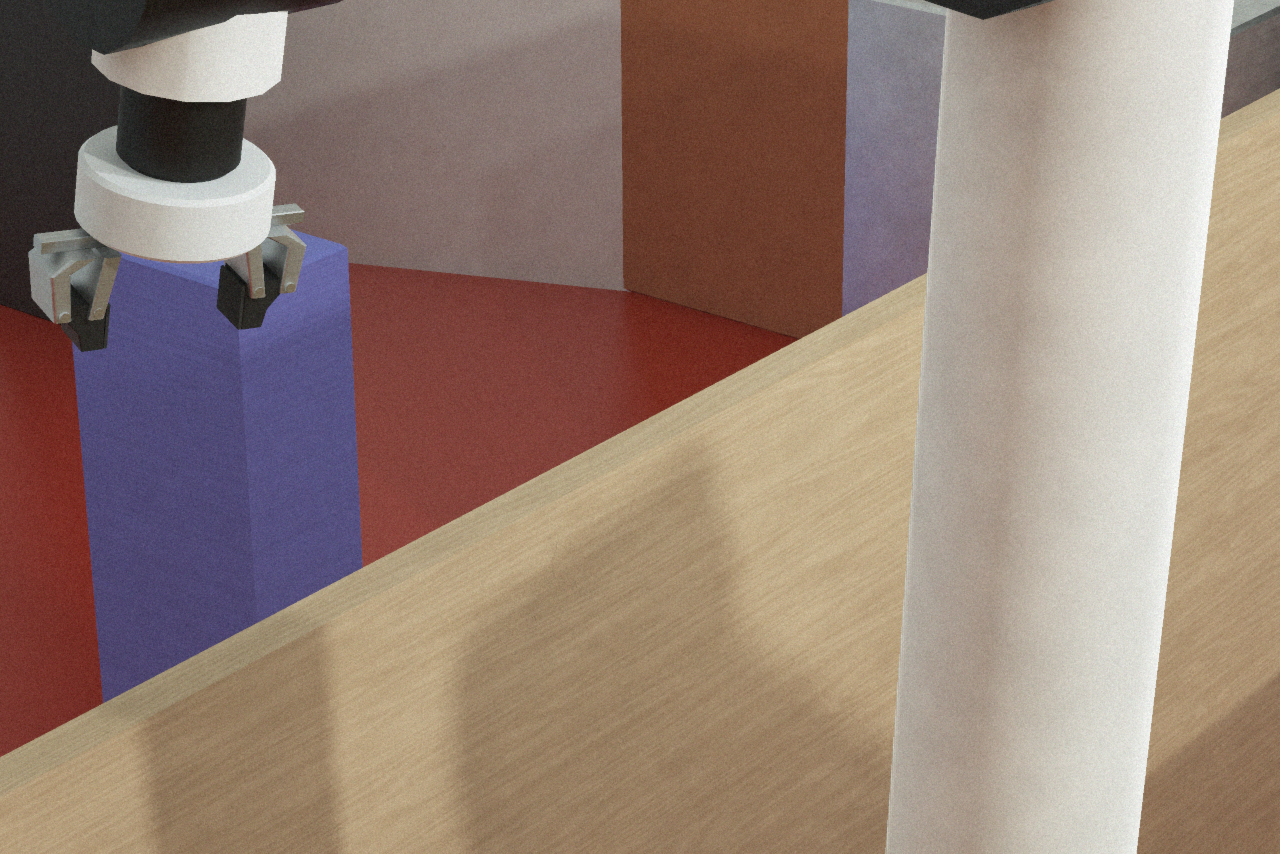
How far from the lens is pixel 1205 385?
1705 millimetres

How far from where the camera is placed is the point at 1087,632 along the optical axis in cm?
93.2

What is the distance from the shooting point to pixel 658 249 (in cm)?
406.9

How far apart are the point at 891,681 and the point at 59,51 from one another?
2.547m

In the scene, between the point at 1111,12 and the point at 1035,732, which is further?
the point at 1035,732

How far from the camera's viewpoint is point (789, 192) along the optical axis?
3904mm

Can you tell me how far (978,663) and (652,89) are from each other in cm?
308.7

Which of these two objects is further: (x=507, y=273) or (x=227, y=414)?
(x=507, y=273)

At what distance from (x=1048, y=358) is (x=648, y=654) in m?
0.479

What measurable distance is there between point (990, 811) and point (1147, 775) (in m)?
0.833

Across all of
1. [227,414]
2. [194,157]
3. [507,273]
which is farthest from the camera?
[507,273]

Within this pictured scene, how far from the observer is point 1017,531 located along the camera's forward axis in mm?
918

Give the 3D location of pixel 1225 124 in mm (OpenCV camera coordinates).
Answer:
(308, -159, 1677)

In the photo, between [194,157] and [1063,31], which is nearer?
[1063,31]

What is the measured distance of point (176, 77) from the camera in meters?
1.272

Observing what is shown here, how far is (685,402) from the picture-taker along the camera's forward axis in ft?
4.429

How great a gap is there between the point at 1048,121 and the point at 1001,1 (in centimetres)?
4.4

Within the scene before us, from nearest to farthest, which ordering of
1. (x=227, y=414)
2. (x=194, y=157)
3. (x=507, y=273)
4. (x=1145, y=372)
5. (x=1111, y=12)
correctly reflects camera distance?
1. (x=1111, y=12)
2. (x=1145, y=372)
3. (x=194, y=157)
4. (x=227, y=414)
5. (x=507, y=273)

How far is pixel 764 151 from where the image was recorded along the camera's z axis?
153.83 inches

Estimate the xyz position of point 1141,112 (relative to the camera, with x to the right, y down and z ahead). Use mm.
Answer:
(135, -85, 860)

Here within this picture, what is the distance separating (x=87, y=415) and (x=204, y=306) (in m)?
0.204

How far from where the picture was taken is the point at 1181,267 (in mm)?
892

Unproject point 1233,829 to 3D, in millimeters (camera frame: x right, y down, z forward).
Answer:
(351, 238, 1886)
